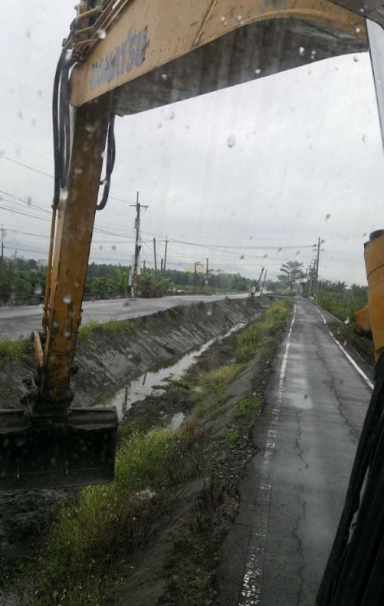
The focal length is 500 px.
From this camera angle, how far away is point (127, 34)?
309 cm

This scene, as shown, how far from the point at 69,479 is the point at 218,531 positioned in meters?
1.33

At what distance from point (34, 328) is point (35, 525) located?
366 inches

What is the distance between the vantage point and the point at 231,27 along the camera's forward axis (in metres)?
2.10

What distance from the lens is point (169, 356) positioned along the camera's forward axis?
19.2 m

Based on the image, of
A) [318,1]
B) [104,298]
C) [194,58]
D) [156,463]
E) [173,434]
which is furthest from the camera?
[104,298]

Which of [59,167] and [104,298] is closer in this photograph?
[59,167]

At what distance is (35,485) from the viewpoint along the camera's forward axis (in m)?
4.21

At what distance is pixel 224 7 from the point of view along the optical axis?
2.17 meters

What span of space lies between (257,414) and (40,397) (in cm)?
495

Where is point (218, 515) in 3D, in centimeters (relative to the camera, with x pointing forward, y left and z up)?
(445, -23, -187)

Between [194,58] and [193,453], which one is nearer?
[194,58]

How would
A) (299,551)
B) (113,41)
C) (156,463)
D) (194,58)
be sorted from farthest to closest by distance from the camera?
(156,463) → (299,551) → (113,41) → (194,58)

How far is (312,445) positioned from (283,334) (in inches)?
674

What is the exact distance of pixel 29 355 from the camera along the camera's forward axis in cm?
1084

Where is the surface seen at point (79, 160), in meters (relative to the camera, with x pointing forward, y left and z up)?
(3.69, 0.82, 1.04)

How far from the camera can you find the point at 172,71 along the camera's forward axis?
268 centimetres

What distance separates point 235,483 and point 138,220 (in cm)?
3558

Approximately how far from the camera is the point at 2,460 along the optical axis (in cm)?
421

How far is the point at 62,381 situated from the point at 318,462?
3614 mm

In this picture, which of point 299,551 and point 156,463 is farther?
point 156,463

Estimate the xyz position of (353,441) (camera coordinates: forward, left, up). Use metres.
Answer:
(7.25, -2.33, -1.99)

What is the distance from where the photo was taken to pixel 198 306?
30453 millimetres
